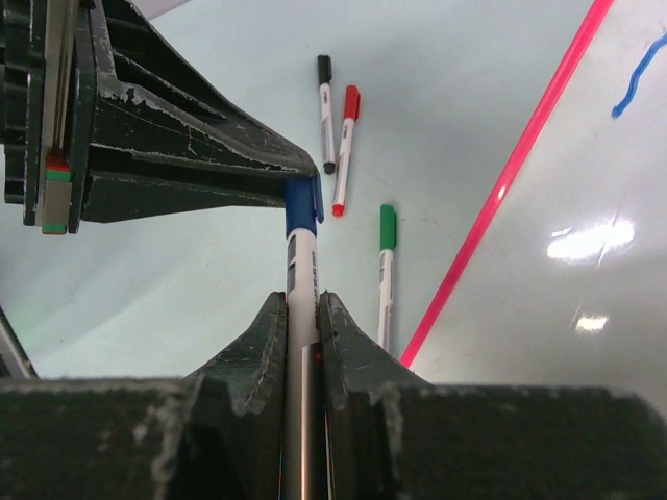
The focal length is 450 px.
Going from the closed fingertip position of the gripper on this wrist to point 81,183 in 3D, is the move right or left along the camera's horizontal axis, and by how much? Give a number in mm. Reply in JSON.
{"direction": "left", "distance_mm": 71}

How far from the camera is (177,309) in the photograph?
0.332m

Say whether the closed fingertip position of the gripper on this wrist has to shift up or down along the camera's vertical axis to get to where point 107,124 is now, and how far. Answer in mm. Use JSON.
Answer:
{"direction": "up", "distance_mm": 55}

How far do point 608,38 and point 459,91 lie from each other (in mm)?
285

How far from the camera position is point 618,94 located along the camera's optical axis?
0.174 metres

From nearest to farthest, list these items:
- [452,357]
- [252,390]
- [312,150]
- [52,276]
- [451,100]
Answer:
[252,390] → [452,357] → [52,276] → [312,150] → [451,100]

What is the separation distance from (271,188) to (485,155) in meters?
0.291

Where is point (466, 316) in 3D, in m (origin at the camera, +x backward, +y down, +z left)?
(-0.216, 0.031, -0.063)

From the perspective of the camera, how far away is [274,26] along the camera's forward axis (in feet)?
1.571

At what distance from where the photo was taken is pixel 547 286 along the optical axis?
202 millimetres

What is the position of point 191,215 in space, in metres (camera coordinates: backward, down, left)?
(-0.370, -0.029, 0.120)

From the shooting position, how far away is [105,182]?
0.143 meters

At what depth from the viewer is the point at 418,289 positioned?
348 millimetres

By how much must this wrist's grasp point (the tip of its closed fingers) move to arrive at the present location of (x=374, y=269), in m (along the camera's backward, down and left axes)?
(-0.205, -0.003, -0.041)

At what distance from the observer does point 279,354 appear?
94mm

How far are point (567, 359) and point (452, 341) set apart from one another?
0.051 m

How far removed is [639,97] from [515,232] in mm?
66

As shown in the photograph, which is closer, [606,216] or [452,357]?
[606,216]

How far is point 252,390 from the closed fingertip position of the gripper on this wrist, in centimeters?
7.8

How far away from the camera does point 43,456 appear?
0.029 meters

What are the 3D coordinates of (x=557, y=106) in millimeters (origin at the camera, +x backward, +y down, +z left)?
(-181, -56, -88)

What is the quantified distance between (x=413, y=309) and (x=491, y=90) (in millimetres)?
246

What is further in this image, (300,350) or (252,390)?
(300,350)

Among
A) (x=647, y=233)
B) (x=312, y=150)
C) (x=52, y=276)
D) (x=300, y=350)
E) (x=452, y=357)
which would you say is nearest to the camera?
(x=300, y=350)

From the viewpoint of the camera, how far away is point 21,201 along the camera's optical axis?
0.143m

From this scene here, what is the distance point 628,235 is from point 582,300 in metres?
0.033
